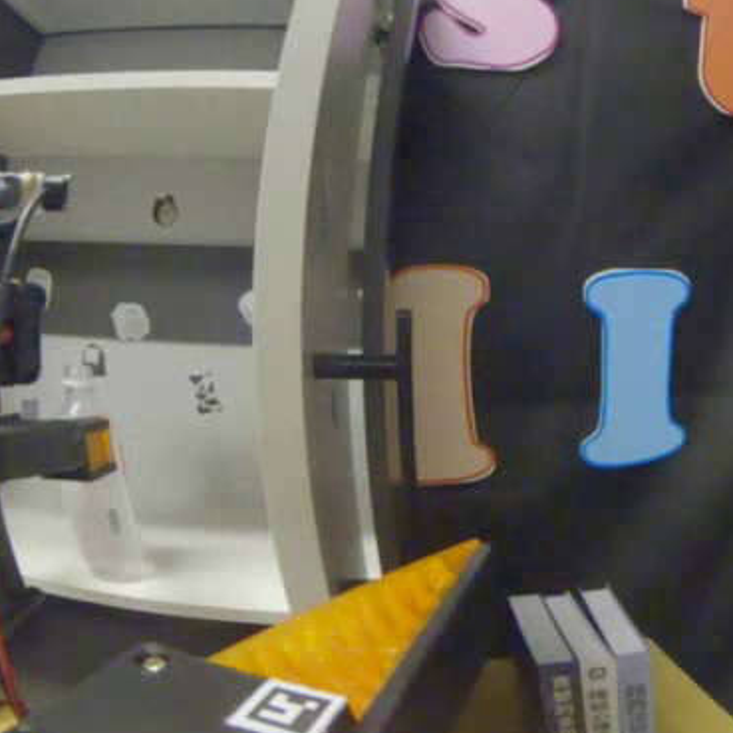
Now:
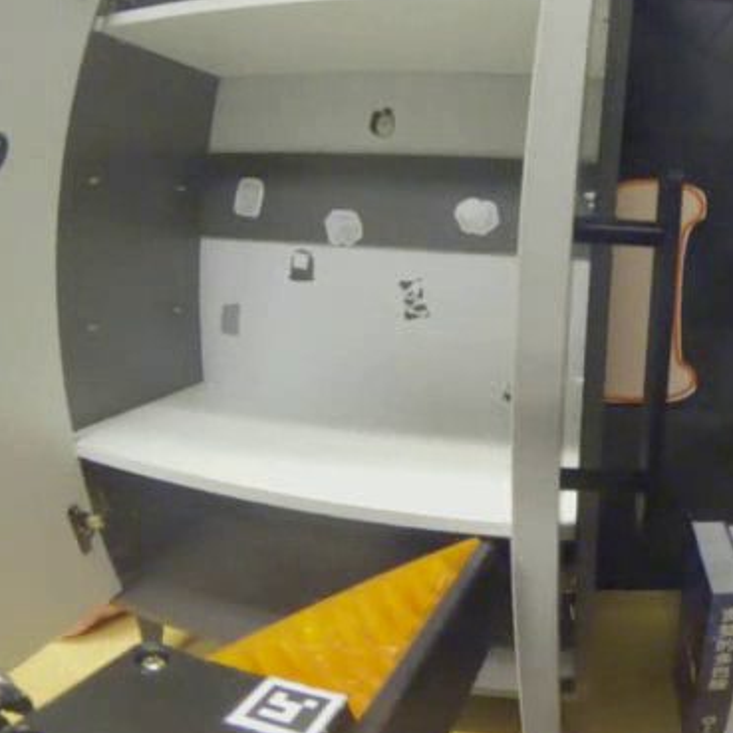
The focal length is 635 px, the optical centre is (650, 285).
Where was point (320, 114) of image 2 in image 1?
[105, 201]
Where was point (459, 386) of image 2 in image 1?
[259, 481]
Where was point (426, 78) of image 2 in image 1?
[207, 163]
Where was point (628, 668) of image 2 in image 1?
out of view
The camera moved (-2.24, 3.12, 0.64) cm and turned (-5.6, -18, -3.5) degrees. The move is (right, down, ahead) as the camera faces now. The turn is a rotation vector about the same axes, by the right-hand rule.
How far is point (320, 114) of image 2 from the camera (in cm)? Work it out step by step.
Same point in image 1: (105, 201)
Lens distortion: too large to triangulate
Depth by eye ≈ 64.4 cm
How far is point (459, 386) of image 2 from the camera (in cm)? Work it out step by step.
Same point in image 1: (259, 481)
Lens distortion: too large to triangulate
Depth by eye ≈ 70.1 cm
